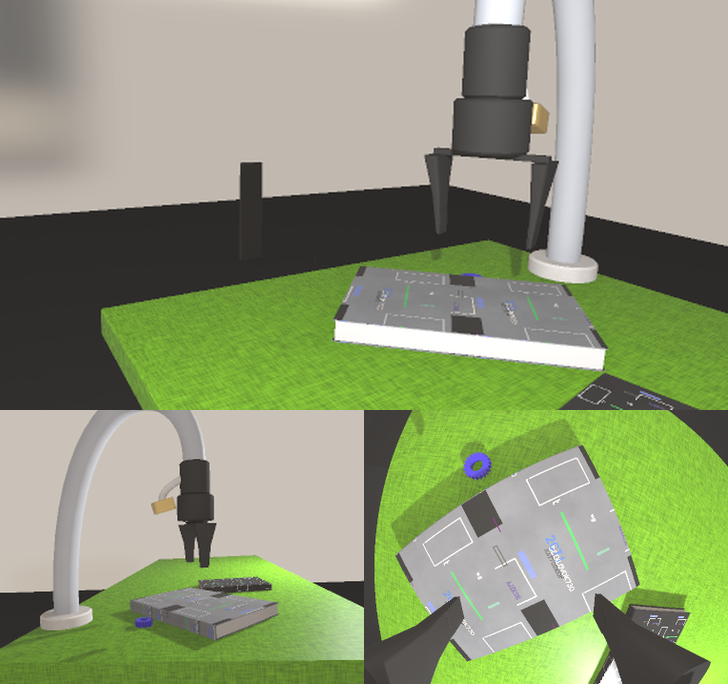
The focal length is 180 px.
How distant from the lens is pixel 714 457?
0.190 m

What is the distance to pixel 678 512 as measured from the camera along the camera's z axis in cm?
20.1

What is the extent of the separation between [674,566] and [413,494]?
14.06 inches

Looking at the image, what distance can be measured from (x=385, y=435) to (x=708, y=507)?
175.4 cm

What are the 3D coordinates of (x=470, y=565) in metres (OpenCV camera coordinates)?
(-0.077, 0.018, 0.175)

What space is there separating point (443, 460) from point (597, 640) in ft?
0.997

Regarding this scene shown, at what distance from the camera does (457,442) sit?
0.172 m

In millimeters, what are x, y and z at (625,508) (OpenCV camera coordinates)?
(92, -46, 197)

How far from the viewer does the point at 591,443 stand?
0.182 meters

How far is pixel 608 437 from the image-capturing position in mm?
182

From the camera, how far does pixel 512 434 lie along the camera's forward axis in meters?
0.176

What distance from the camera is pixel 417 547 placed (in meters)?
0.167

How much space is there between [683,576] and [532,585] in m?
0.224

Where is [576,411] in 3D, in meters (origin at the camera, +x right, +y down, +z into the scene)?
(0.036, -0.162, 0.175)

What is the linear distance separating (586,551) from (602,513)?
4.2 centimetres

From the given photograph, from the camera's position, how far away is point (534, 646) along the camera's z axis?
0.219 meters

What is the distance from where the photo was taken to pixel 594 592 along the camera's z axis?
188mm

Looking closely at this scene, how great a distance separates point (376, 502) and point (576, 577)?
1479 mm
